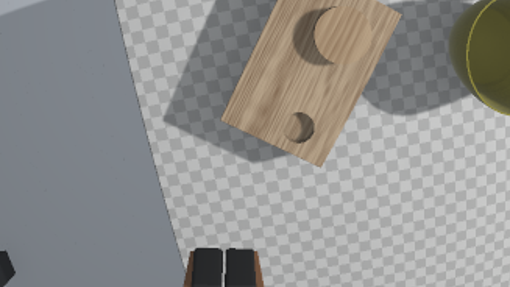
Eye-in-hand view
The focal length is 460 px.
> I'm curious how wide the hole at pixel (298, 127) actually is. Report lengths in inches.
about 1.0in
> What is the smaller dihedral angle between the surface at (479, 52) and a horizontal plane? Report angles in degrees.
about 0 deg
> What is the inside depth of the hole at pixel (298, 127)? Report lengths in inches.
about 0.4in
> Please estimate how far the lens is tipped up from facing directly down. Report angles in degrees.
about 17 deg
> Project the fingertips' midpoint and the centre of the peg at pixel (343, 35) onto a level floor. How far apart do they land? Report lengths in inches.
about 3.2in
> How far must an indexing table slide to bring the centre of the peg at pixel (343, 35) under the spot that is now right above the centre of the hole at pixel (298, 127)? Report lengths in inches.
about 3.3in
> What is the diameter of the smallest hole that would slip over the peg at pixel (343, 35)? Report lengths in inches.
about 1.8in
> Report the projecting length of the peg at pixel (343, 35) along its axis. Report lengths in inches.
about 0.6in
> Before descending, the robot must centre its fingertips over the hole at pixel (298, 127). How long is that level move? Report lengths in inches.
about 1.9in
